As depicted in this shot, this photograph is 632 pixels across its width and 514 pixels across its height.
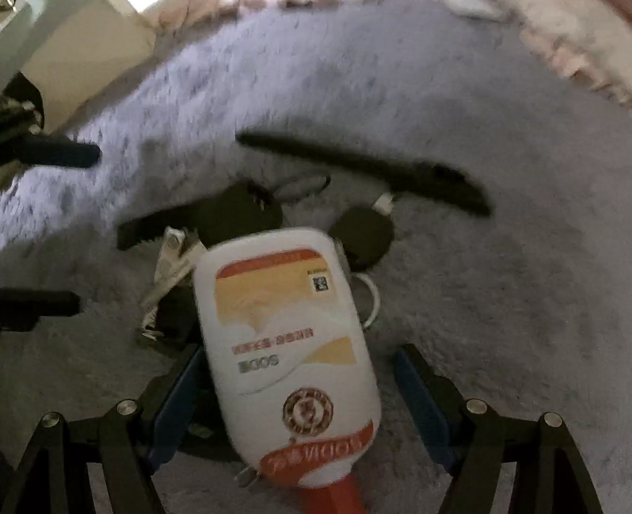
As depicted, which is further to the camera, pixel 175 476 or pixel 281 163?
pixel 281 163

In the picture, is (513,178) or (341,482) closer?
(341,482)

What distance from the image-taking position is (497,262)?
131 mm

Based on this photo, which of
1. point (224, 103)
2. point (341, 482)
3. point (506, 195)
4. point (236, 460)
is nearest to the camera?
point (341, 482)

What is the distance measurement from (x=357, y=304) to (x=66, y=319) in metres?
0.183

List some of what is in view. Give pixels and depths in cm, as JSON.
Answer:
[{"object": "glossy white plastic bottle", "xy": [287, 344], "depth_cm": 9.2}]

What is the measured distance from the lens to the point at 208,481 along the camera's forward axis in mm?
103

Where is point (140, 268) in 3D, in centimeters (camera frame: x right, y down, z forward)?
(-9.9, 0.5, 14.4)

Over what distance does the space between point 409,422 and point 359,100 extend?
183 mm

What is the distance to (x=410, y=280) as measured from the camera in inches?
5.00

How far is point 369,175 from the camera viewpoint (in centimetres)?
14.5

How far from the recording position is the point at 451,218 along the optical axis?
0.449 ft

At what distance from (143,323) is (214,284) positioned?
70mm

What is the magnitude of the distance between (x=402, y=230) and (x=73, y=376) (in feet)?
0.693

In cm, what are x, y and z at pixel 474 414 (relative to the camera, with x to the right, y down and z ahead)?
(4.7, 4.5, 6.7)

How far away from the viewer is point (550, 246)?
0.131 metres

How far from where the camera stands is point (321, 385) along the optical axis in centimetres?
8.9

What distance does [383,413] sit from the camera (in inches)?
4.38
